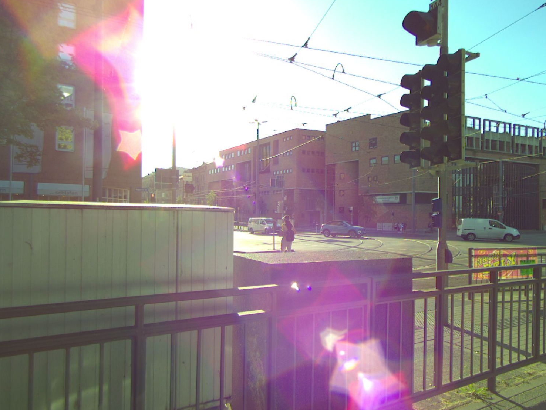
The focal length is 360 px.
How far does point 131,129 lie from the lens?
89.1ft

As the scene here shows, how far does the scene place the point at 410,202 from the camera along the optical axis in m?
56.5

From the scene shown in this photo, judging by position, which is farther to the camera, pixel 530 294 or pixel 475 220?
pixel 475 220

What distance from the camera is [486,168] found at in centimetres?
6651

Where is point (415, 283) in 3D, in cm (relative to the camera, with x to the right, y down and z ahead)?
(341, 183, 882)

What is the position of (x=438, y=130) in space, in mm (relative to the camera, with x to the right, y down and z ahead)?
(2139, -917, 4819)

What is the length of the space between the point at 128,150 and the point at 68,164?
4.16 m

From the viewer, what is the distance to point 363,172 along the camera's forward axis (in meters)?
70.6

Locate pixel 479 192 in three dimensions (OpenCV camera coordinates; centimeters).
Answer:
(3687, -205, 6629)

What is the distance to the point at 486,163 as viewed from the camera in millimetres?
66502

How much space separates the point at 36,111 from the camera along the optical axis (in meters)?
14.1

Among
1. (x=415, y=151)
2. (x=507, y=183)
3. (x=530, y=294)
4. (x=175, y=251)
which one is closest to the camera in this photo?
(x=415, y=151)

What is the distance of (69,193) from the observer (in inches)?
989

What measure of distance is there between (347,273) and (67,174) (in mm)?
22326

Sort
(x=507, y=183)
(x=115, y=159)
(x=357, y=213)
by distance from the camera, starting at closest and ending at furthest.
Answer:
(x=115, y=159), (x=357, y=213), (x=507, y=183)

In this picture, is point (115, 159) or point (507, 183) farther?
point (507, 183)

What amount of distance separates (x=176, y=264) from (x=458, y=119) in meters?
9.43

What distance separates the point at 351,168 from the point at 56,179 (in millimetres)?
58512

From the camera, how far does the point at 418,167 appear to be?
5.37 m

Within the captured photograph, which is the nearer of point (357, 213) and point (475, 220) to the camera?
point (475, 220)

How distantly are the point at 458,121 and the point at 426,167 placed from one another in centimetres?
81

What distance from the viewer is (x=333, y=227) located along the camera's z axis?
114 ft

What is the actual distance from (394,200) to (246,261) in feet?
221
